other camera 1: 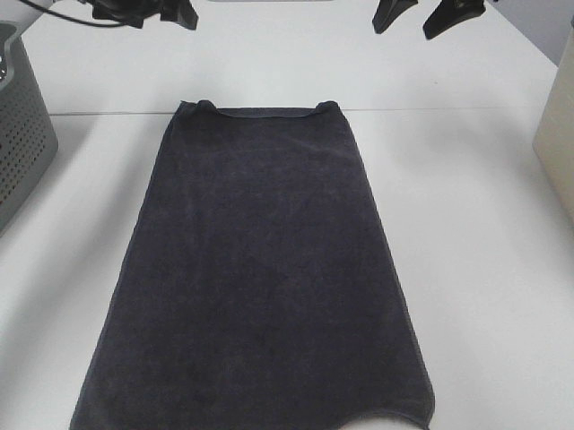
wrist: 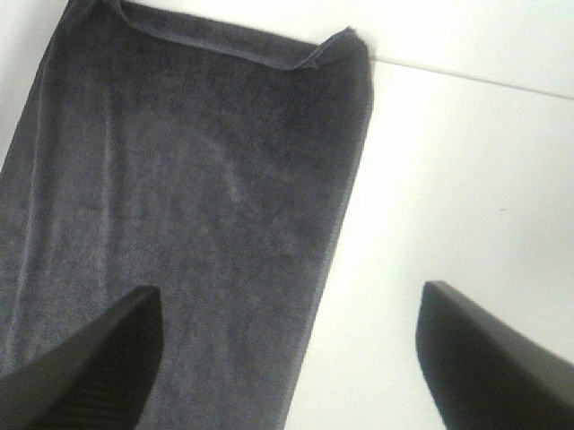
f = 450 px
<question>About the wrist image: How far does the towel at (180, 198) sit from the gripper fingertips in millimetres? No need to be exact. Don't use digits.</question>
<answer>two hundred seventy-six millimetres</answer>
